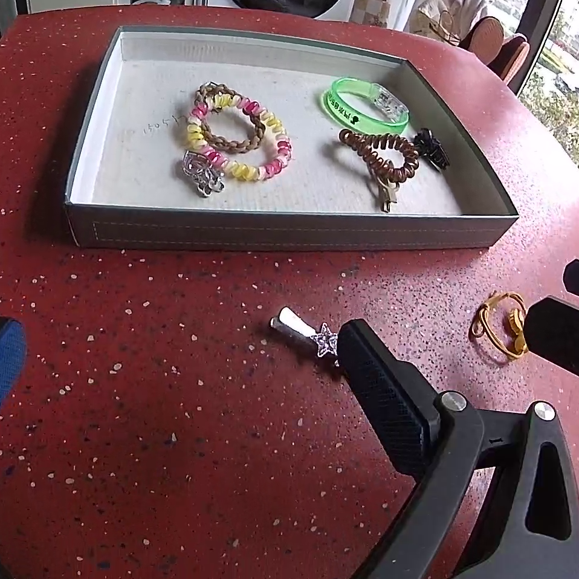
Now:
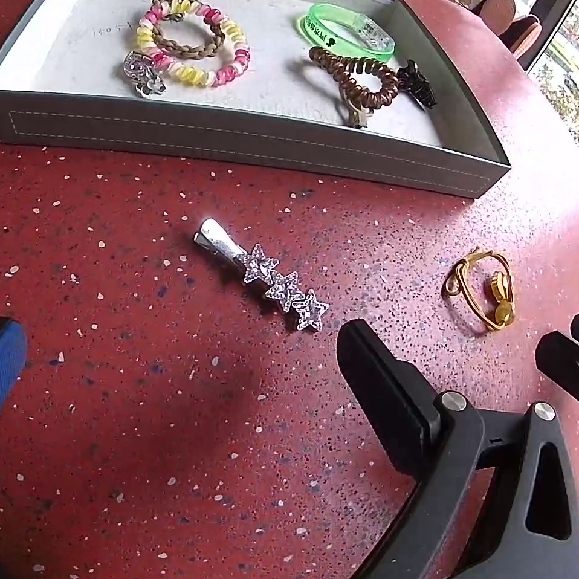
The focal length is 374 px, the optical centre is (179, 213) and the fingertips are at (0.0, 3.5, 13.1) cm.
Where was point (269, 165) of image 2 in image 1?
[321, 250]
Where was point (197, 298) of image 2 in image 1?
[280, 374]
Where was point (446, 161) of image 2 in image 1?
[464, 224]
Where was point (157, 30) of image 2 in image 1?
[205, 126]
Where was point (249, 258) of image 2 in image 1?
[319, 336]
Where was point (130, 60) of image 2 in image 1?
[187, 159]
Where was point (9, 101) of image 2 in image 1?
[94, 214]
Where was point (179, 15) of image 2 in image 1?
[221, 108]
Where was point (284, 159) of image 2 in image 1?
[334, 245]
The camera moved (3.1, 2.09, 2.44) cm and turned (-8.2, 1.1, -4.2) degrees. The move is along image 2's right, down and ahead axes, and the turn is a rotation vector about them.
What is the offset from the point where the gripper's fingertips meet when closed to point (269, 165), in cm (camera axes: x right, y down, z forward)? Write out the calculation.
In image 1: (321, 250)
Lens distortion: too large to triangulate
Estimated depth ≈ 17.4 cm
Right of the camera = (x - centre x) * depth / focal length = (269 - 179) * 17.4 / 374 = 4.2 cm
Down from the camera = (y - centre y) * depth / focal length = (165 - 213) * 17.4 / 374 = -2.2 cm
Offset = (right, down, depth) - fingertips = (4.2, -2.2, 17.4) - (0.0, 3.5, 13.1) = (4.2, -5.7, 4.3) cm
Would closing now pinch that exact spot? no
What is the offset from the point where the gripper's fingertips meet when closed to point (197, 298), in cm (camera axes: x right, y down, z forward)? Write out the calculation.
In image 1: (280, 374)
Lens distortion: too large to triangulate
Estimated depth ≈ 13.9 cm
Right of the camera = (x - centre x) * depth / focal length = (197 - 179) * 13.9 / 374 = 0.7 cm
Down from the camera = (y - centre y) * depth / focal length = (298 - 213) * 13.9 / 374 = 3.2 cm
Offset = (right, down, depth) - fingertips = (0.7, 3.2, 13.9) - (0.0, 3.5, 13.1) = (0.7, -0.3, 0.8) cm
Would closing now pinch that exact spot? maybe
